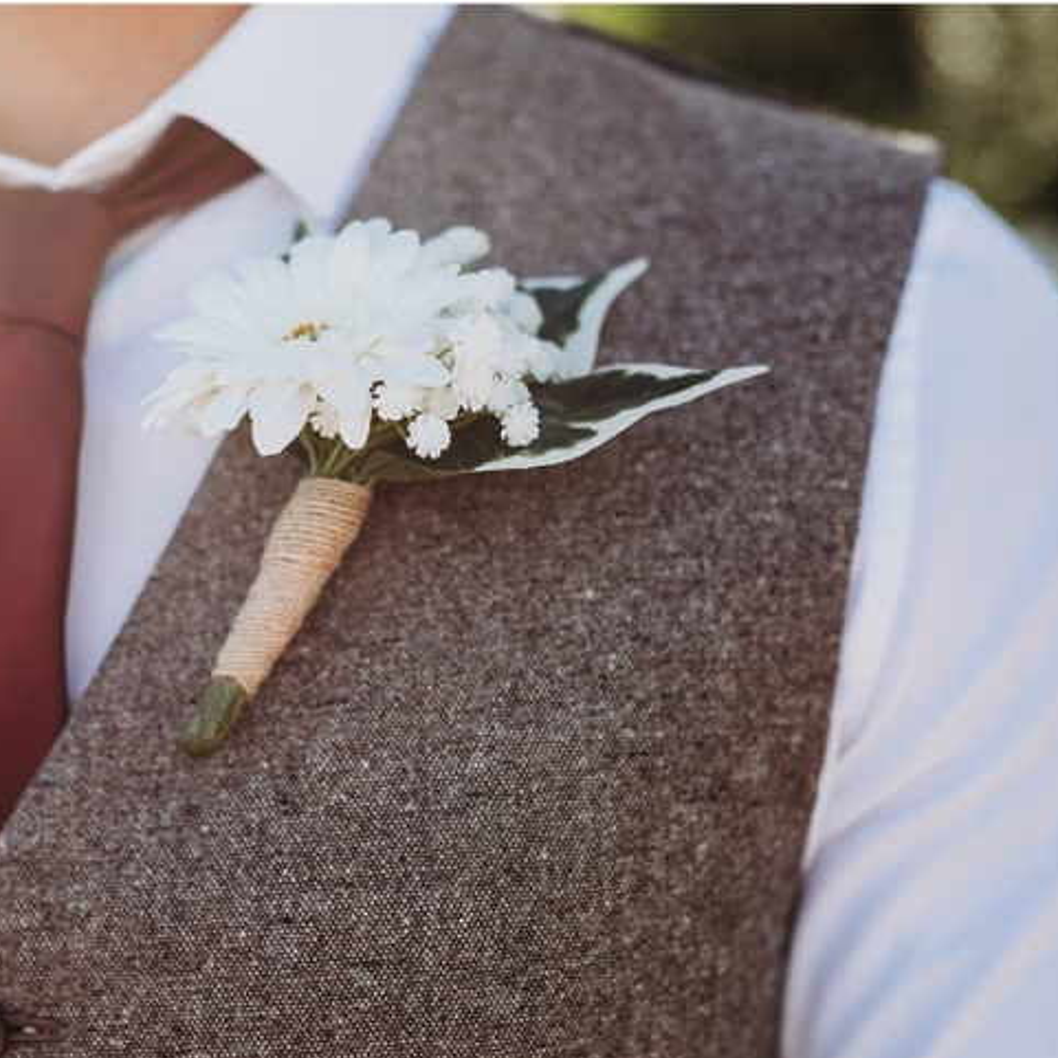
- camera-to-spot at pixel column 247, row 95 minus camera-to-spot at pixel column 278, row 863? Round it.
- 8 cm
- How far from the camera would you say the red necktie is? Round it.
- 61 cm
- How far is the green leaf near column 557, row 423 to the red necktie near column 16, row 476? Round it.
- 17 cm
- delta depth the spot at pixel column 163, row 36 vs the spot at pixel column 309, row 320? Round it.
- 13 cm
